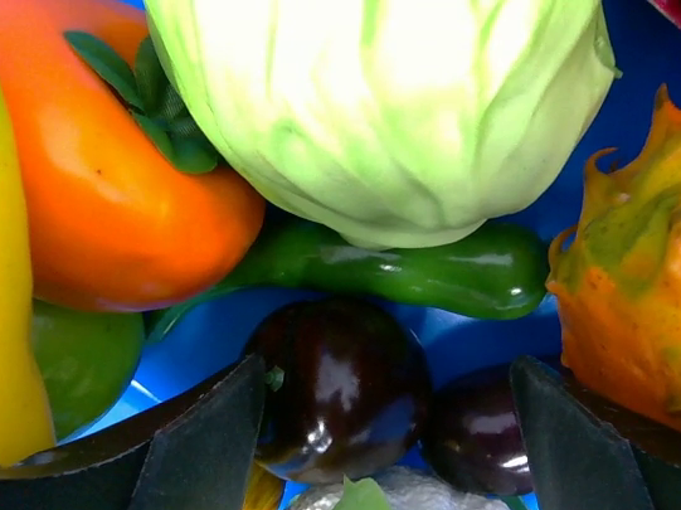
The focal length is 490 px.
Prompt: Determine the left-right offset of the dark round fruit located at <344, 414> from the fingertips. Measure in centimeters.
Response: Left 1.4 cm

